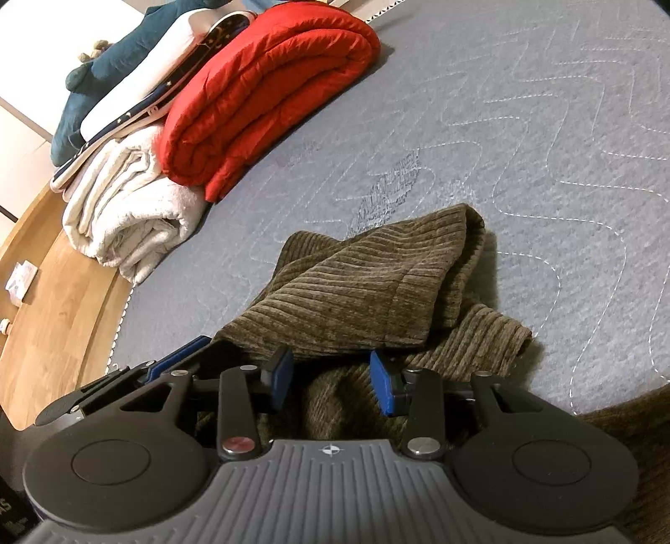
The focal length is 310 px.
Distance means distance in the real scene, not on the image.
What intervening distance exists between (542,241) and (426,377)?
0.489 feet

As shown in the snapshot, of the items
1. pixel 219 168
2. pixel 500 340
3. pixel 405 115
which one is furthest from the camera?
pixel 219 168

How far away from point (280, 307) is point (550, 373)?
153 mm

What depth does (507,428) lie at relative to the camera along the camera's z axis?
59 mm

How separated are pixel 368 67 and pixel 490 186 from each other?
506mm

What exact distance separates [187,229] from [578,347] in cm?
85.3

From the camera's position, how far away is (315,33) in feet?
1.48

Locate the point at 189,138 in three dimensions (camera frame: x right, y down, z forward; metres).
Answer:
(-0.320, -0.325, 0.605)

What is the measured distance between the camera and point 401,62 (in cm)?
46.3

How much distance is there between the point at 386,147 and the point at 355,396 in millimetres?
309

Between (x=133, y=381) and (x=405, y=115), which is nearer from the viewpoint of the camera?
(x=133, y=381)

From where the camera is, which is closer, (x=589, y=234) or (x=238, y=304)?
(x=589, y=234)

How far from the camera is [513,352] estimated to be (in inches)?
4.90

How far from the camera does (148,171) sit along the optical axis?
2.349 feet

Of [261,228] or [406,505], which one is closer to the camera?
[406,505]

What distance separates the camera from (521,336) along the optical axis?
0.12 metres

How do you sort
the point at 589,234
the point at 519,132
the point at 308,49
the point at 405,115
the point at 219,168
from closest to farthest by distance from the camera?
1. the point at 589,234
2. the point at 519,132
3. the point at 405,115
4. the point at 308,49
5. the point at 219,168

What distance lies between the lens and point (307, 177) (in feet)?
1.53

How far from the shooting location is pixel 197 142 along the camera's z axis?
24.65 inches

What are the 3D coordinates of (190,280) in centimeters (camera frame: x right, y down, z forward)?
(-30.8, -0.4, 63.6)

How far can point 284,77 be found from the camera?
53.0 centimetres

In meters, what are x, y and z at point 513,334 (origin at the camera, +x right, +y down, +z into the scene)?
(0.083, 0.024, 0.126)

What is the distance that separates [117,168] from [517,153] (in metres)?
0.94
